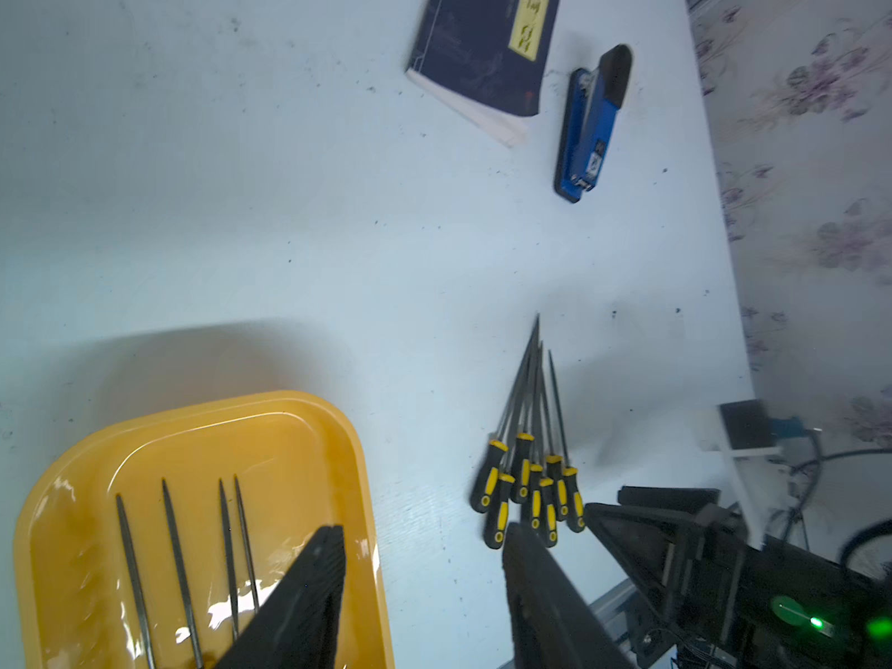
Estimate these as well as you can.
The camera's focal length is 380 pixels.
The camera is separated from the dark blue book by 37.1 centimeters.
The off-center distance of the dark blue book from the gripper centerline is 5.3 centimeters right.
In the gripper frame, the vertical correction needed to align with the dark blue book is 15.0 centimeters up.
